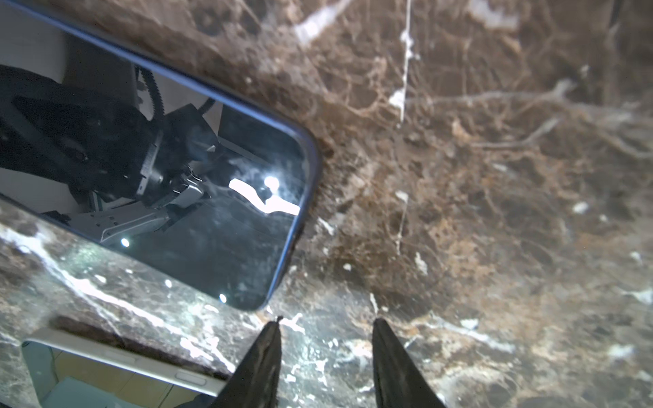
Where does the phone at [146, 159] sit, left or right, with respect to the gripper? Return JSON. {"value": "left"}
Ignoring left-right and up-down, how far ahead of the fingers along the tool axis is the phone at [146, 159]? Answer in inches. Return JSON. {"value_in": 0.6}
